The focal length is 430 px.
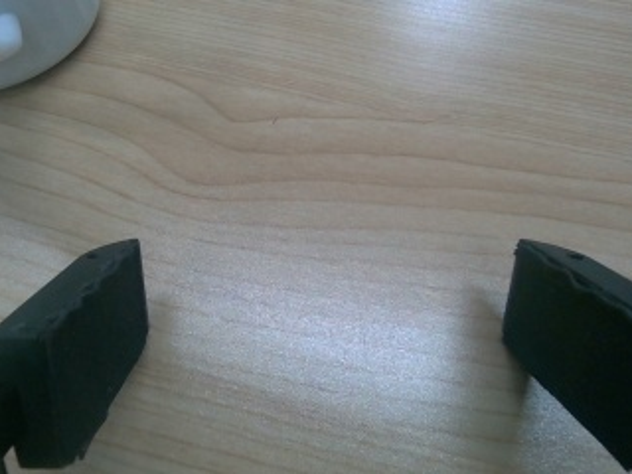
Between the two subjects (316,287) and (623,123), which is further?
(623,123)

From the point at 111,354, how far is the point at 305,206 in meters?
0.064

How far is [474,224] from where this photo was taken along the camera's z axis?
121 millimetres

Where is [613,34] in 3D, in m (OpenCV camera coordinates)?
(0.104, -0.071, 0.157)

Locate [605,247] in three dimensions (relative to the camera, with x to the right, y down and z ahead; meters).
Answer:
(0.077, 0.003, 0.120)

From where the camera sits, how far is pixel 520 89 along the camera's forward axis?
0.471 feet

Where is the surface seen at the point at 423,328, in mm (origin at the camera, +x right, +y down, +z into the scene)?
(26, 22, 107)

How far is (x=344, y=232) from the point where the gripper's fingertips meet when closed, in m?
0.011

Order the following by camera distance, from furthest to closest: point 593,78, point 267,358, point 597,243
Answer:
point 593,78, point 597,243, point 267,358

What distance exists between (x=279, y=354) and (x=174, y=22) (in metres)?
0.123

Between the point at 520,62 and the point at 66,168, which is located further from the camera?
the point at 520,62

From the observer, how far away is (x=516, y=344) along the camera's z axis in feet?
0.308

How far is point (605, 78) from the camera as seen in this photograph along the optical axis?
14.8cm

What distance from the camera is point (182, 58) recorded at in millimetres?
142

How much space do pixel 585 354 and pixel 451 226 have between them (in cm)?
5.3

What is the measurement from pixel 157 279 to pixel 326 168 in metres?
0.056

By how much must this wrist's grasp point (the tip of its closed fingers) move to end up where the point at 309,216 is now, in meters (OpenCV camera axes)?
(-0.003, -0.012, 0.005)

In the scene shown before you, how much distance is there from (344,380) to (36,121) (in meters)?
0.119

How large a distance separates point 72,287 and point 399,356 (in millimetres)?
72

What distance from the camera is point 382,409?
0.320 feet

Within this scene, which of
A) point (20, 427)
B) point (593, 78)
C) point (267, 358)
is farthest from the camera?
point (593, 78)

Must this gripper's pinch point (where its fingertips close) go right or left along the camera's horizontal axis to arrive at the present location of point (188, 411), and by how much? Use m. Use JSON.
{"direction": "left", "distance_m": 0.030}

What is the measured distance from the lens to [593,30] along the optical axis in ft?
0.518

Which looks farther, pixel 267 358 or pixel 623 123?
pixel 623 123

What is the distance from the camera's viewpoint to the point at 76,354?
62mm

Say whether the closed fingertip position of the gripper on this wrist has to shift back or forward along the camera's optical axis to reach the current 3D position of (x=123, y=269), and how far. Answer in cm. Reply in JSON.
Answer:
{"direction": "back", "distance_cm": 3.5}

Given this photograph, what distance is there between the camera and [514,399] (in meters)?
0.101
